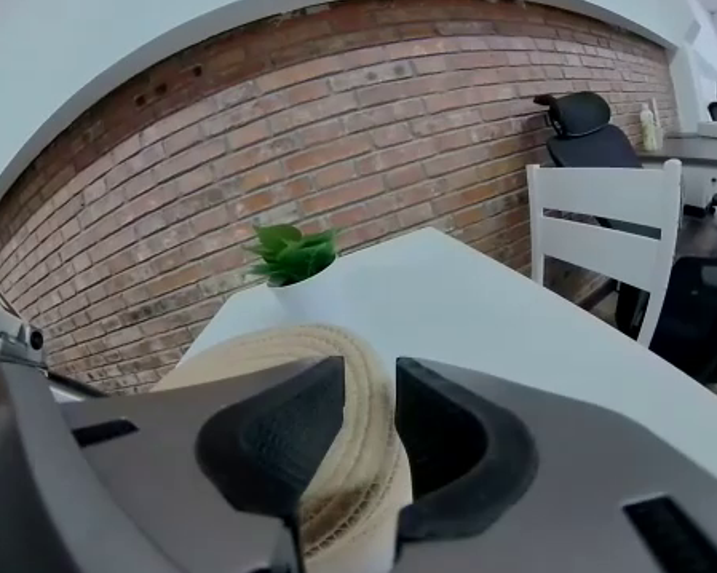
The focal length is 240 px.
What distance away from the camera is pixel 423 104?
555mm

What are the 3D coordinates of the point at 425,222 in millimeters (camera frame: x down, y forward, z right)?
(-190, 693, 203)

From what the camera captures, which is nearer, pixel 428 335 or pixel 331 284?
pixel 428 335

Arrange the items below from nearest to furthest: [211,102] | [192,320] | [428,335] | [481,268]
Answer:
[428,335]
[481,268]
[211,102]
[192,320]

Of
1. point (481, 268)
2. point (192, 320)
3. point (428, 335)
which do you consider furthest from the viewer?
point (192, 320)

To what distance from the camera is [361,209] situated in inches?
25.65

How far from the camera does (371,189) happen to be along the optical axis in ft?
2.078

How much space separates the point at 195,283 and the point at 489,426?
0.807 m

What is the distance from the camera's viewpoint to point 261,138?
1.769 ft

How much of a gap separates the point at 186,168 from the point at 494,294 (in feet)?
2.556

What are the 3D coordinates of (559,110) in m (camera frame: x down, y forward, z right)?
(-0.465, 0.434, 0.568)

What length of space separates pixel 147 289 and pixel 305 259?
0.695 m

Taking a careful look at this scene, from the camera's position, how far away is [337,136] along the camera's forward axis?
565 millimetres

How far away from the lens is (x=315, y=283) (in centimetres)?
31.2

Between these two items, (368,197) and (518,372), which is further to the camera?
(368,197)

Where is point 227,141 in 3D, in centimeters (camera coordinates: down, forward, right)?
(-37.5, 52.9, -35.9)

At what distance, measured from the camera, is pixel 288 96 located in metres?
0.505

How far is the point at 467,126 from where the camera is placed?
59.3cm

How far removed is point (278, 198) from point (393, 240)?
0.338 meters

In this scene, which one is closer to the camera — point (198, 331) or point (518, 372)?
point (518, 372)

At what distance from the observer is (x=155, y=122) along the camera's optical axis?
1.535 feet

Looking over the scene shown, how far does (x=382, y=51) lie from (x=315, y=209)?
50.1 centimetres

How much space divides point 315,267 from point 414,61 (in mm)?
672
